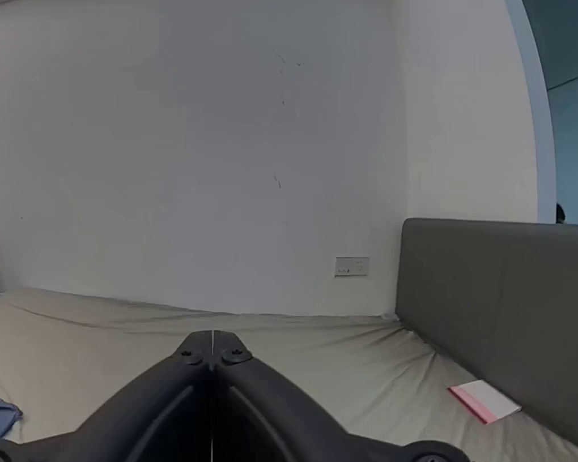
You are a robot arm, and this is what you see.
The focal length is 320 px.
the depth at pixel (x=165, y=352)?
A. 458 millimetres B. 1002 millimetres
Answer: B.
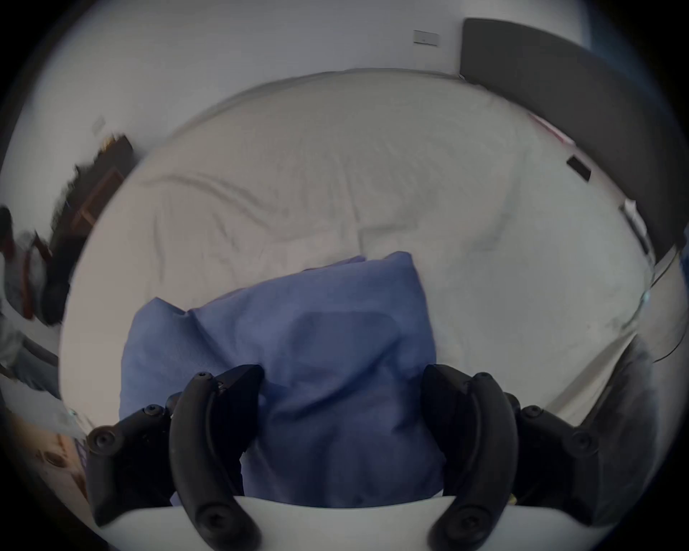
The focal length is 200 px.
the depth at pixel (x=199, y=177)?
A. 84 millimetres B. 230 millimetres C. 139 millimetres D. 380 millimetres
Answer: B.
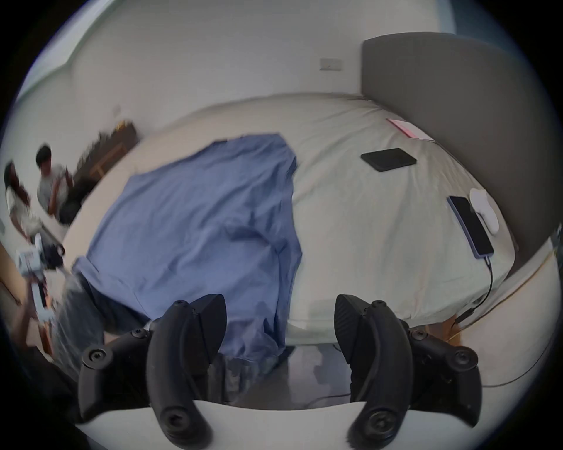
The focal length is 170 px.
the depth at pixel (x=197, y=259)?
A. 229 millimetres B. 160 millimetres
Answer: A.
